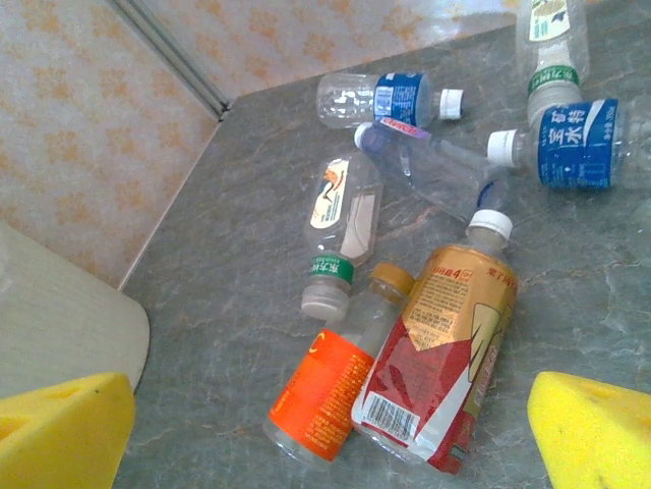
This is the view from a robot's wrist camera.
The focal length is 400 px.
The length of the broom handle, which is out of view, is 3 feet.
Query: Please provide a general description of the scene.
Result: Several plastic bottles with various labels lie scattered on a dark grey, marbled surface. Patterned tiles in cream and orange tones are visible behind them, and a pale, rounded object stands at the left. Two yellow gripper fingers appear at the lower edges of the view.
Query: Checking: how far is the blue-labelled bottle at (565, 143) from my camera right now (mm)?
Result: 282 mm
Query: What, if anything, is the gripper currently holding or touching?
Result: The gripper is not holding or touching anything.
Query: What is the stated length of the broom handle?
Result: The stated length of the broom handle is 3 feet.
